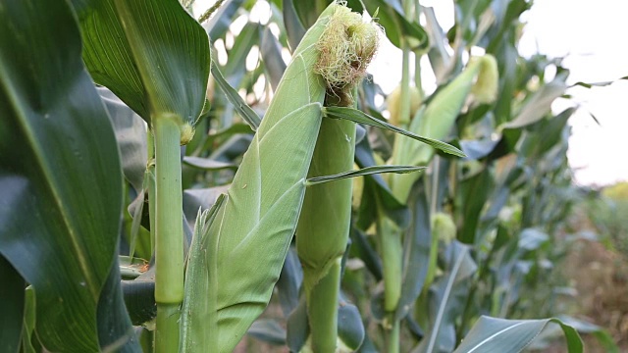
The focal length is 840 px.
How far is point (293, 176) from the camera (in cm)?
55.9
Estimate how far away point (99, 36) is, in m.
0.535
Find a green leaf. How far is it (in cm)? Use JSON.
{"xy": [384, 125], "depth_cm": 54.1}
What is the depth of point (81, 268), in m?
0.507
